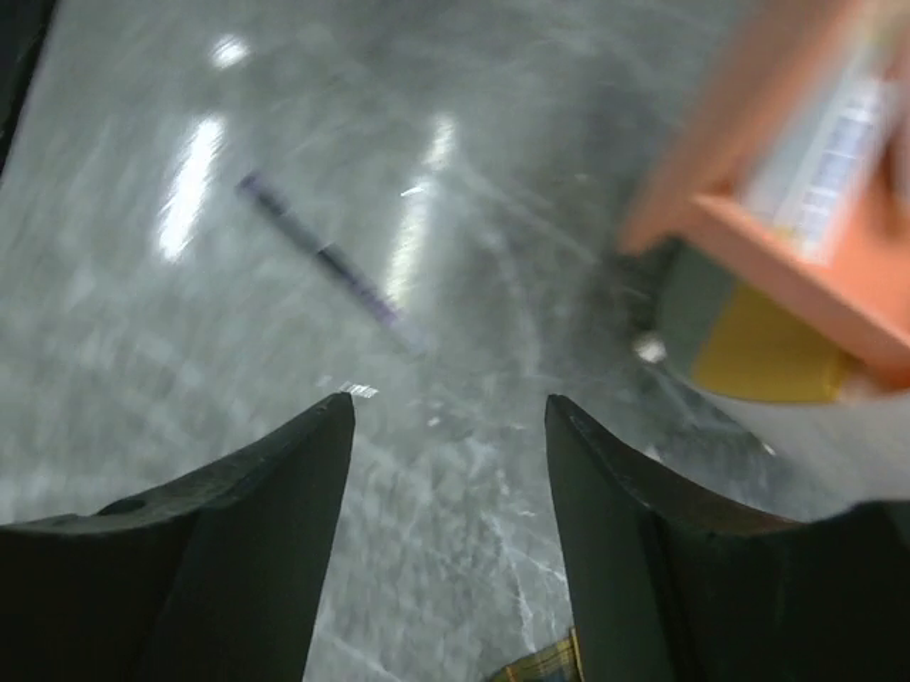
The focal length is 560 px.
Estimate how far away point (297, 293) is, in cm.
32.3
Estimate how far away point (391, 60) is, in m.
0.34
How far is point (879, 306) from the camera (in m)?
0.22
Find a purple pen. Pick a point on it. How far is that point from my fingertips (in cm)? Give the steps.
Where the fingertips would meet: pixel (445, 407), depth ≈ 14.9 cm
Purple pen: pixel (276, 209), depth ≈ 31.9 cm
Ahead = object depth − fingertip depth = 31.9 − 14.9 = 17.0 cm
Right of the fingertips ≈ -10.3 cm
Down from the fingertips ≈ -9.2 cm
Straight-line distance = √(ahead² + right² + down²) = √(17.0² + (-10.3)² + (-9.2)²) = 21.9 cm
